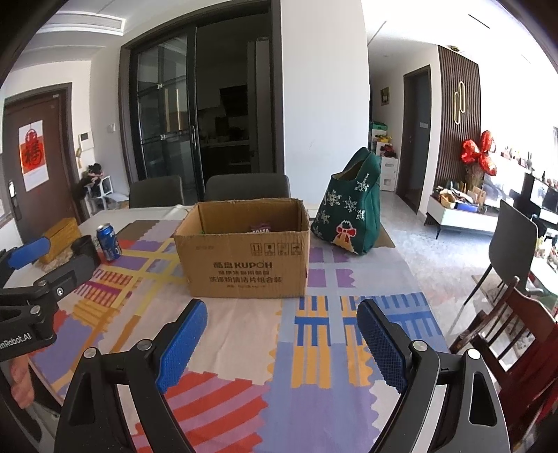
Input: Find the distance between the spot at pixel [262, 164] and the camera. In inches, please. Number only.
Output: 67.3
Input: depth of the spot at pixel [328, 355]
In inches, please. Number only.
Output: 11.6
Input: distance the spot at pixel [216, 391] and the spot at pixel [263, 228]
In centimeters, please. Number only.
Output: 33.7
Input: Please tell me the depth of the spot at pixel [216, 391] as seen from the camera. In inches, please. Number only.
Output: 9.5
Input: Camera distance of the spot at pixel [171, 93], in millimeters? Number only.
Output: 1342
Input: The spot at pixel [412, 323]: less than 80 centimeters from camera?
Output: Yes.
